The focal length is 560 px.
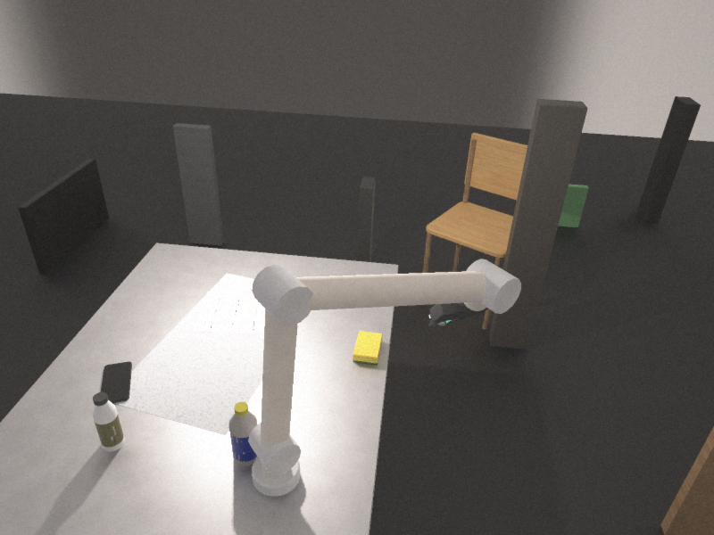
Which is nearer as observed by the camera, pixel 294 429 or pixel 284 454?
pixel 284 454

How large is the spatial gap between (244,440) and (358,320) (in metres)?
0.614

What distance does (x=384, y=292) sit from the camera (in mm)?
1029

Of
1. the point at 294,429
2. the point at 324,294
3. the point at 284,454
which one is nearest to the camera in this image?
the point at 324,294

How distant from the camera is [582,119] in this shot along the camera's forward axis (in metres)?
2.123

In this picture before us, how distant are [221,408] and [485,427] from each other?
128.9 centimetres

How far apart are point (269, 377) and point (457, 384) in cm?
160.9

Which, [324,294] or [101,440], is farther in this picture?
[101,440]

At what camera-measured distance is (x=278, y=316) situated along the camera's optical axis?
0.966 m

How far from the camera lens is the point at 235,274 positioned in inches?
76.43

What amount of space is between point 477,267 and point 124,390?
963mm

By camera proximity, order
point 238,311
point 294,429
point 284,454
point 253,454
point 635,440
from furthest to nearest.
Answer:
point 635,440, point 238,311, point 294,429, point 253,454, point 284,454

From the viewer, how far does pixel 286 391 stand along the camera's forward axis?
1.087 meters

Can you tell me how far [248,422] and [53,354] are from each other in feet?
5.979

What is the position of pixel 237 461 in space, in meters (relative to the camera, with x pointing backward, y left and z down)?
(-1.264, 0.271, 0.442)

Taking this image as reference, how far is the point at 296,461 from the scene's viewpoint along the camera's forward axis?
1.190 meters

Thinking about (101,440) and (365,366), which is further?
(365,366)

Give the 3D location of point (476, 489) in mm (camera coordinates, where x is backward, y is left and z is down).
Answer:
(-2054, -441, 821)

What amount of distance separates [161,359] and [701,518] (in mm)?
1817

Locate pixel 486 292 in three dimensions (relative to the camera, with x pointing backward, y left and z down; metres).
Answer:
(-1.085, -0.254, 0.048)

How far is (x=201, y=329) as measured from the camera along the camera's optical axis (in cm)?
167.6

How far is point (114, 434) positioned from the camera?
4.169 ft

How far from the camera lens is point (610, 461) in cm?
218.0
